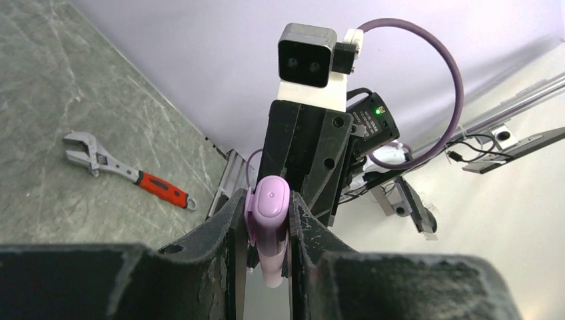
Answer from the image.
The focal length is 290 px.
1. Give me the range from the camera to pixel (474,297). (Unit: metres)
Depth: 0.031 metres.
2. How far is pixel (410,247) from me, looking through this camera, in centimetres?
Maybe 120.4 centimetres.
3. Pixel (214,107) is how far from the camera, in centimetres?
76.6 centimetres or so.
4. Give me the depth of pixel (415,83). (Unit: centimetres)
The depth is 74.0 centimetres.
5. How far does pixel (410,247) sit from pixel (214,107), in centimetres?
Somewhere around 98.4 centimetres.
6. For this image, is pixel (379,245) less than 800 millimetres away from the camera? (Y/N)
N
